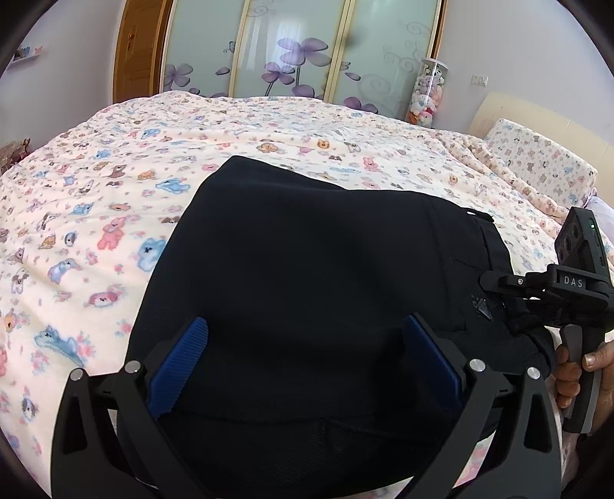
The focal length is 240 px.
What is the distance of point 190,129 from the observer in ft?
1.36

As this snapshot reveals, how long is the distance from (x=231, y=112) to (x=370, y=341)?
2.777 feet

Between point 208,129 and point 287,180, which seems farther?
point 208,129

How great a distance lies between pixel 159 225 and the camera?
18.1 cm

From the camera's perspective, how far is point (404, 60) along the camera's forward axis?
1.48 m

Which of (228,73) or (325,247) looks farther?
(228,73)

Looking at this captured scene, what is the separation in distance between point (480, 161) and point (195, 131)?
109.2 cm

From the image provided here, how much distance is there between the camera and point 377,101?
1768 millimetres

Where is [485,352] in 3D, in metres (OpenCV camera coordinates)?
(0.123, 0.070, 0.116)

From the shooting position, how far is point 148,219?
0.615ft

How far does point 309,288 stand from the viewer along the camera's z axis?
0.13 metres

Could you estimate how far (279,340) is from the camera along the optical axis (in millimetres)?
109

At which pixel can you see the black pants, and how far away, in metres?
(315,269), 0.137 metres

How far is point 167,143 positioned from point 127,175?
5.63 inches

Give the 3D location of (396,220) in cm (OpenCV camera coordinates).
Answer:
(6.9, -2.3, 17.1)

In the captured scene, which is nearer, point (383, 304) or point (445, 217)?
point (383, 304)

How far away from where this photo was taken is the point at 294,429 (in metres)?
0.08

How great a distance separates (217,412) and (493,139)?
1382 millimetres

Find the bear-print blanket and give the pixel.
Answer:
[96,200]
